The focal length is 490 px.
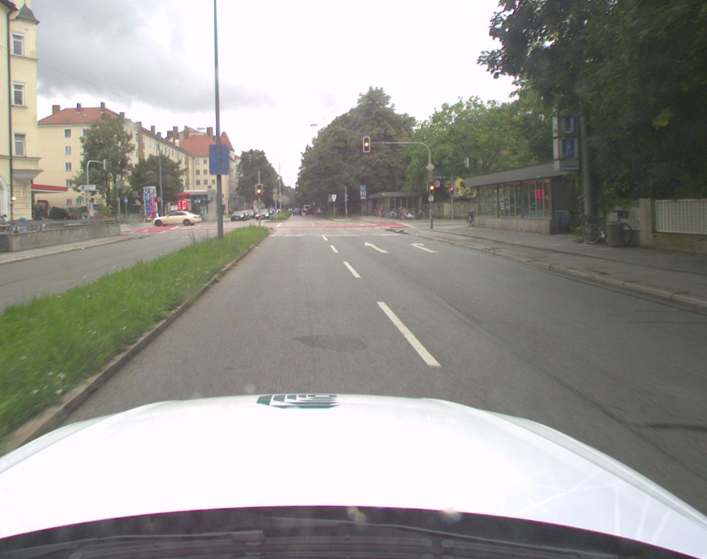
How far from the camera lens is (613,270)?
1200 centimetres

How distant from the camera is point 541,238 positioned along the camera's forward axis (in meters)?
20.5

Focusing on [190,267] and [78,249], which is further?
[78,249]

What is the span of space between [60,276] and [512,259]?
12437 millimetres

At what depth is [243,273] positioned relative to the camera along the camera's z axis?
11.3 metres

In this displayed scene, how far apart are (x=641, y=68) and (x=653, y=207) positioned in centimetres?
737

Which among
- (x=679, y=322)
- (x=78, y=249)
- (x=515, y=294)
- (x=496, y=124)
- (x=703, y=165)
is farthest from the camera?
(x=496, y=124)

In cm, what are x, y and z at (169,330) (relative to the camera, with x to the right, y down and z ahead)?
(-236, 63, 606)

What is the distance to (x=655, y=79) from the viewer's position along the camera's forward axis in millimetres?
8935

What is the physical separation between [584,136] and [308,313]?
14262mm

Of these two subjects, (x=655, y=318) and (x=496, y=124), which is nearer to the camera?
(x=655, y=318)

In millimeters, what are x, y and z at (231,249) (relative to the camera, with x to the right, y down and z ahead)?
(-3500, -814, 13413)

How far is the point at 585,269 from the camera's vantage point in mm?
12307

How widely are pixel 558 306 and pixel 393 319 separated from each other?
2.95m

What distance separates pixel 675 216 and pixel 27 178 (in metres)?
36.0

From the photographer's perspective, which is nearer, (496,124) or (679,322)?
(679,322)

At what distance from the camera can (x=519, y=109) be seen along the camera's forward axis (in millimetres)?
28553

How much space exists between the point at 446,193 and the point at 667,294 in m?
48.4

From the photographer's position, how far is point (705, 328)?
699 cm

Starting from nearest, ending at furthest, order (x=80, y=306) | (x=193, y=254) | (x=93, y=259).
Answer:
(x=80, y=306), (x=193, y=254), (x=93, y=259)

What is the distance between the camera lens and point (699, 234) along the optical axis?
1387cm

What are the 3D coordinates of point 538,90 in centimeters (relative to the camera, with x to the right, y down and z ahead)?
(482, -497, 1314)

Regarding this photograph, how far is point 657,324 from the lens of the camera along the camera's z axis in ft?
23.4
